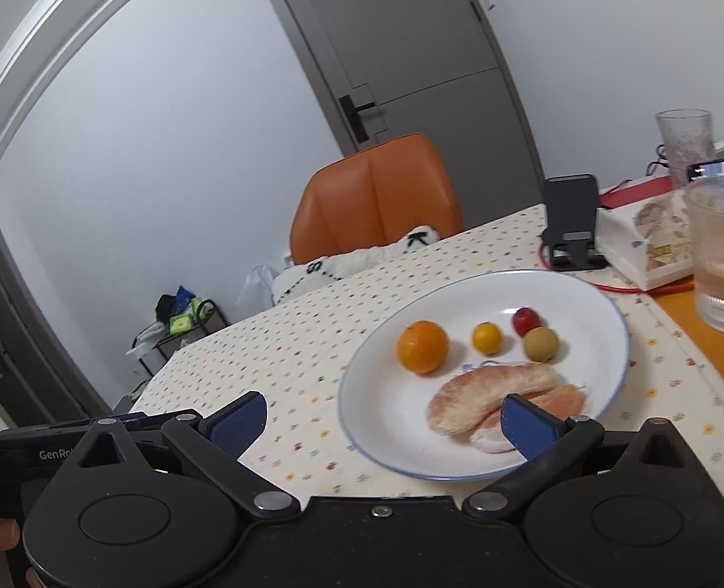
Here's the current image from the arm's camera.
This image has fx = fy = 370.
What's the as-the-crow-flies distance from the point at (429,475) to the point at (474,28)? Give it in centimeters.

Approximately 180.8 cm.

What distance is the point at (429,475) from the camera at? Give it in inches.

The point at (429,475) sits about 6.5 in away.

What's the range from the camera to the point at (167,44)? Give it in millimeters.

The depth is 1374 mm.

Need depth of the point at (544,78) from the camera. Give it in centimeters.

110.5 cm.

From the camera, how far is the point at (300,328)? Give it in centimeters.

Estimated at 48.7 cm.

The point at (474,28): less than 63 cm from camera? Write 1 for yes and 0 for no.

0

